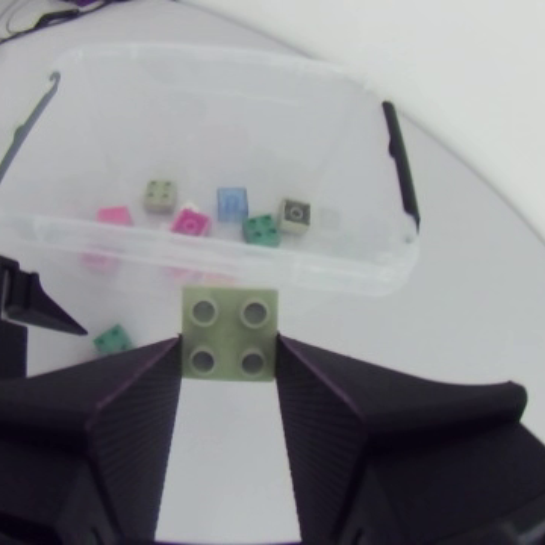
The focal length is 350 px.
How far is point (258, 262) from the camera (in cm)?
17.3
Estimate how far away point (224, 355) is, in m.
0.103
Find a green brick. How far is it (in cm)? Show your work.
Position in the image: (227, 312)
Edges: (183, 332), (276, 336)
Size in the image = sqrt((276 - 183)^2 + (336 - 332)^2) = 93 px
Actual size ≈ 2.9 cm
Distance = focal length * actual size / size in the image = 350 * 2.9 / 93 = 10.9 cm
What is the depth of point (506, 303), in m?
0.351
